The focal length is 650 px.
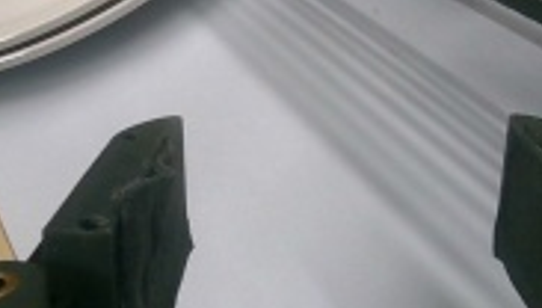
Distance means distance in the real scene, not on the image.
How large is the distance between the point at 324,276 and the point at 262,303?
16 millimetres

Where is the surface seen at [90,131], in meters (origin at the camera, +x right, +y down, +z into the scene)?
(-0.057, -0.007, 0.205)

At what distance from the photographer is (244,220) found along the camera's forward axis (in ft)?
0.543

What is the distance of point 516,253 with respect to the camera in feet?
0.302

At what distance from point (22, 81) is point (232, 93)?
0.086m

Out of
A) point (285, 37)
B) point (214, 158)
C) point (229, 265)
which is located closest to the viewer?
point (229, 265)

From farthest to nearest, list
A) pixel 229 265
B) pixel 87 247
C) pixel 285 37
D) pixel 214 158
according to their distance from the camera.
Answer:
pixel 285 37 → pixel 214 158 → pixel 229 265 → pixel 87 247

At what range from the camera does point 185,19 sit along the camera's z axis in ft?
0.738

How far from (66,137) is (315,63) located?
0.082m

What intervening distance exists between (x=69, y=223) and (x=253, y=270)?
3.55 inches

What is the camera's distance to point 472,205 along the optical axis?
0.487ft

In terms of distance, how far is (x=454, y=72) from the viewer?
17.3 cm

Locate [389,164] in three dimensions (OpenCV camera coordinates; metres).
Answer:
(0.030, 0.002, 0.162)

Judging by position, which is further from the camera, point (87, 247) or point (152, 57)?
point (152, 57)

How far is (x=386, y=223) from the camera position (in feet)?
0.501

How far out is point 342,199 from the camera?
0.160 meters

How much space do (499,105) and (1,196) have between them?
0.148 metres

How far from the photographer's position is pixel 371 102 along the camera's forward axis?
17.6 centimetres

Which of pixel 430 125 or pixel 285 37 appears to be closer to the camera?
pixel 430 125

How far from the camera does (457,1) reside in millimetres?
189

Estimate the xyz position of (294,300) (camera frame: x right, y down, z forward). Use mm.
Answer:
(6, 33, 148)

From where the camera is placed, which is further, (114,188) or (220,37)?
(220,37)

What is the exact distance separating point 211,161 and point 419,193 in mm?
59
